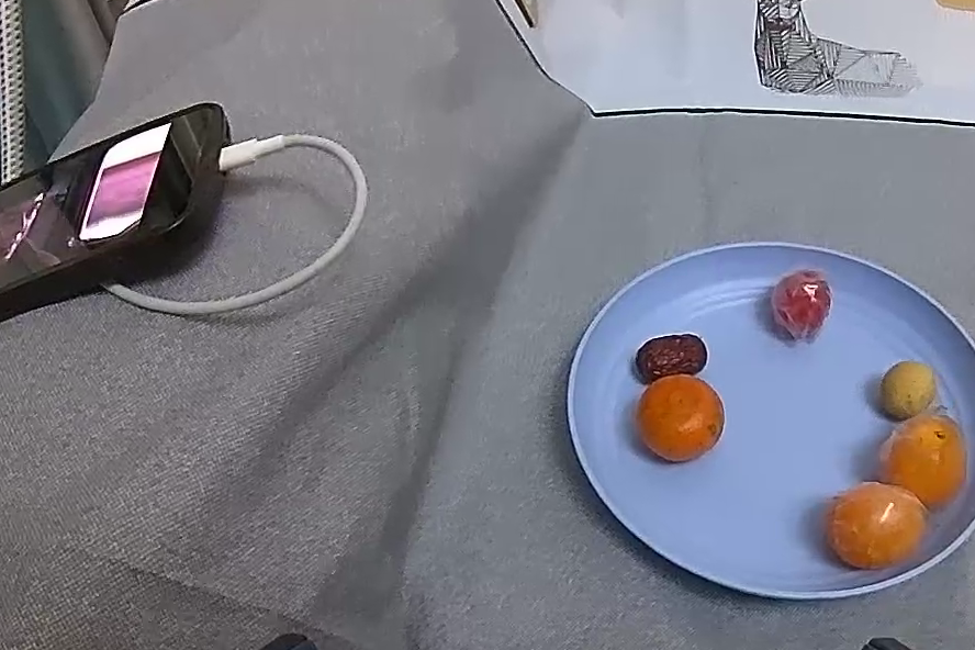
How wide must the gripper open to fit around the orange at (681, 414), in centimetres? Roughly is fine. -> I'd put it at 4 cm.
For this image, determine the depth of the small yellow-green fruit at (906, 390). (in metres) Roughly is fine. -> Roughly 0.36 m from the viewpoint.
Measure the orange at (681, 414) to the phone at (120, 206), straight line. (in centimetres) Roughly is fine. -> roughly 23 cm
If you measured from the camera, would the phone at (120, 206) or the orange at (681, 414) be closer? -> That would be the phone.
